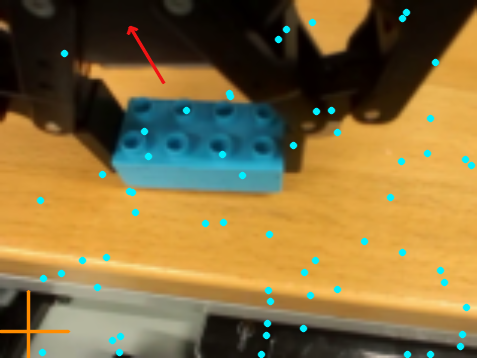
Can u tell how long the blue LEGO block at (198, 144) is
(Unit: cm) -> About 6.4 centimeters
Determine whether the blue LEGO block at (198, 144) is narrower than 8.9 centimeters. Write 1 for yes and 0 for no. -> 1
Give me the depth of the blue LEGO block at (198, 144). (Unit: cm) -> About 14.7 centimeters
